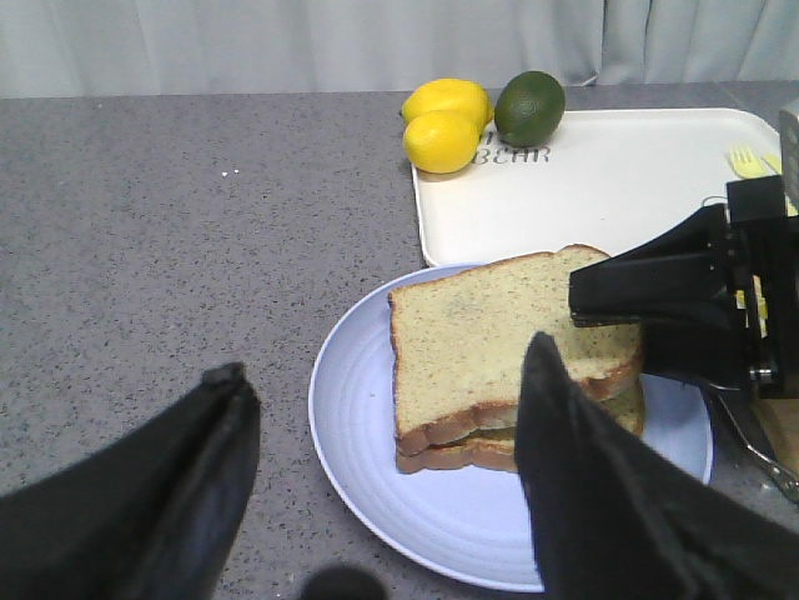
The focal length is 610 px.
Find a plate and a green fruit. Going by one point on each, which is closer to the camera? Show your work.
Plate: pixel (363, 414), depth ≈ 36.7 cm
Green fruit: pixel (531, 105), depth ≈ 58.9 cm
Compare the depths: 36.7 < 58.9
Closer to the camera: plate
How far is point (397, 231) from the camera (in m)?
0.519
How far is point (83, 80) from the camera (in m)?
0.705
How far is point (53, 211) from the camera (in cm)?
54.0
